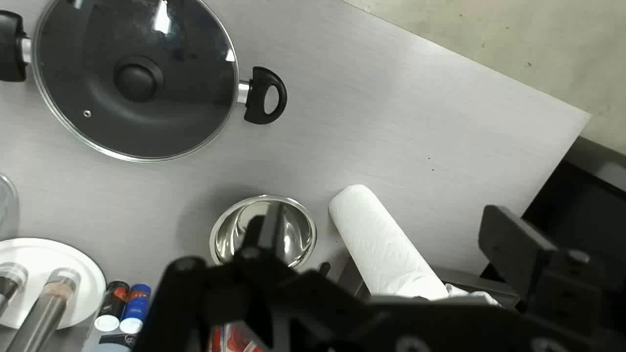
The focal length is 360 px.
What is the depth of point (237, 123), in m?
0.622
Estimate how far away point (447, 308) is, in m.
0.095
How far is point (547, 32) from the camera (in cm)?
151.6
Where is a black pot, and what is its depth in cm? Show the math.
Pixel: (131, 59)
Edge pixels: (10, 80), (281, 80)
Span in pixels = 281 - 10 = 271 px
True span: about 33.4 cm
Distance = focal length * true span / span in pixels = 360 * 33.4 / 271 = 44.4 cm
